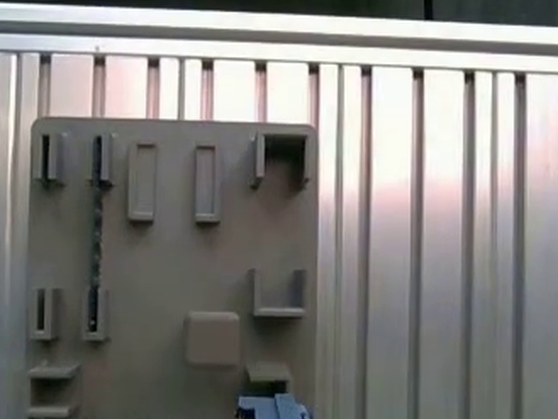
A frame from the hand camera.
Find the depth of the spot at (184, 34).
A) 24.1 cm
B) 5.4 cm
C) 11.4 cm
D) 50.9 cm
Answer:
D
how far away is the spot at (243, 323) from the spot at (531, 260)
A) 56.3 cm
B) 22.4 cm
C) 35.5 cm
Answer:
B
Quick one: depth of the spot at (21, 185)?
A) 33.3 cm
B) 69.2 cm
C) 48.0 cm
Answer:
C
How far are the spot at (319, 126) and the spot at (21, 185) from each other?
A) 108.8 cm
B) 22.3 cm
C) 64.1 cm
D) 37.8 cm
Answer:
B
